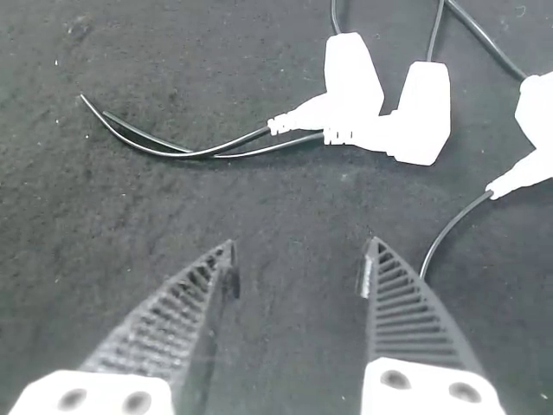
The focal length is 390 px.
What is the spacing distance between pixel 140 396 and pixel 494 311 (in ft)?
0.534

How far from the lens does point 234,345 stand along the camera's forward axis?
17.9 centimetres

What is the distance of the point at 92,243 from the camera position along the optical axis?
0.656ft

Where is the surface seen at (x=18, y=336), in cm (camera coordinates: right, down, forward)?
(-12.2, 6.1, 18.5)

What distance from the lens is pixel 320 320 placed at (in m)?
0.181

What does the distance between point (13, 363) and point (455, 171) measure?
9.20 inches

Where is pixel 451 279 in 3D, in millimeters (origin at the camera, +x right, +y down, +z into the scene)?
(81, 33, 186)

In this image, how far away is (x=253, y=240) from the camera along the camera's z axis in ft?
0.646

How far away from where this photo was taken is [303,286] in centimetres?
18.7

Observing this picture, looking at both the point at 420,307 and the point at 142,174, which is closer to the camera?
the point at 420,307

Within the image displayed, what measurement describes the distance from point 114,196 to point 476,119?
200mm

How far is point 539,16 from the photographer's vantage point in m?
0.239

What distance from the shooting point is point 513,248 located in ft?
0.622

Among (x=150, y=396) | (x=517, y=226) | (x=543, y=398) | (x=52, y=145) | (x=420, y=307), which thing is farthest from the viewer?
(x=52, y=145)

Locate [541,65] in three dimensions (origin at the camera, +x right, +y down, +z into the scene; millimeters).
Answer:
(151, -81, 225)

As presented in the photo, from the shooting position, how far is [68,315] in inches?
7.38

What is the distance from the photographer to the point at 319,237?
19.6cm

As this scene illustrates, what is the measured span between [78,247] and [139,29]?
14.4 centimetres

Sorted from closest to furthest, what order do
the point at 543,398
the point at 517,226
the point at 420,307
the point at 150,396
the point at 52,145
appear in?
1. the point at 150,396
2. the point at 420,307
3. the point at 543,398
4. the point at 517,226
5. the point at 52,145

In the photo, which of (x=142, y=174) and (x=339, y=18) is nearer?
(x=142, y=174)

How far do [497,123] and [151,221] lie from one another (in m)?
0.191

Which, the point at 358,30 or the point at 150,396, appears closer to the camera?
the point at 150,396

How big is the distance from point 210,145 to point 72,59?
11.1 centimetres
